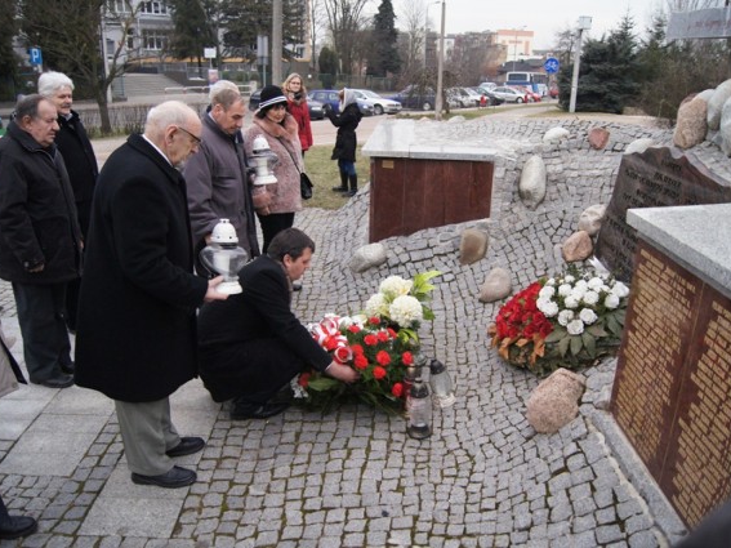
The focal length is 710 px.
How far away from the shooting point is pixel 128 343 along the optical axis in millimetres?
3290

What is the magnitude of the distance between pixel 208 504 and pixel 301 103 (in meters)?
6.98

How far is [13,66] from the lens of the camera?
3180 cm

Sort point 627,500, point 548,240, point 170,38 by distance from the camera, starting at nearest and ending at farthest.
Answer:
point 627,500 → point 548,240 → point 170,38

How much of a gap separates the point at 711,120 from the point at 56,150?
5144 millimetres

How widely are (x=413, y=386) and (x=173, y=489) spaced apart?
1421 millimetres

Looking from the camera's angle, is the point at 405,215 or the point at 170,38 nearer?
the point at 405,215

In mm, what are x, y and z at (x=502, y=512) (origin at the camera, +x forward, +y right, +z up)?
(3419, 656, -1145)

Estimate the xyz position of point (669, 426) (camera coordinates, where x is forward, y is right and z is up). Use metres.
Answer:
(3.05, 1.31, -0.65)

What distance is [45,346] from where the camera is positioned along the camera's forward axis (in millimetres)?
4744

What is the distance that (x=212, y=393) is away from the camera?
4252 mm

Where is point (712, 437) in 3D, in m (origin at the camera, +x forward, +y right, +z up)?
(2.71, 1.32, -0.62)

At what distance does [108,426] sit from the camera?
14.2 feet

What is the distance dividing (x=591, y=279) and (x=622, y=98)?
1953 centimetres

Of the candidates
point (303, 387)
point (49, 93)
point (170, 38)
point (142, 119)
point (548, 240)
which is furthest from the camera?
point (170, 38)

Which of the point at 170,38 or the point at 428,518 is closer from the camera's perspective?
the point at 428,518

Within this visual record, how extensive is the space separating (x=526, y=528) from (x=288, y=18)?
164 feet

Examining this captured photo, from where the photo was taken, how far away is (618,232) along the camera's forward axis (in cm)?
534

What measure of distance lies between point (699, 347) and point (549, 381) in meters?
1.21

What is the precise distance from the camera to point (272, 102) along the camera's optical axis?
5668 millimetres

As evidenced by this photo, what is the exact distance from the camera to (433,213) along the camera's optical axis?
7.21 metres

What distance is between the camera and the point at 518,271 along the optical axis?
6100 millimetres

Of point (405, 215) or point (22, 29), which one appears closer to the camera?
point (405, 215)
